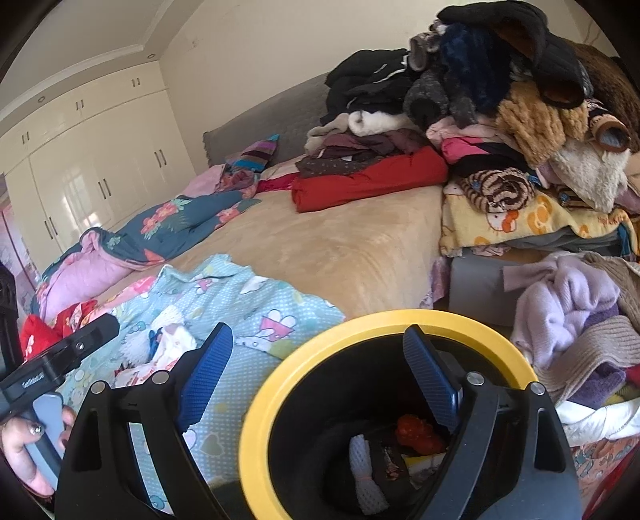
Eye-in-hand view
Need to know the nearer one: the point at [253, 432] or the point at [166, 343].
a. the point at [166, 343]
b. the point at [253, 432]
b
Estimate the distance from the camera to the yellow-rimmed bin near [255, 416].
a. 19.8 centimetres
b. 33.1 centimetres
a
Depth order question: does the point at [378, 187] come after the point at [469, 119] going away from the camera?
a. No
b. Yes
b
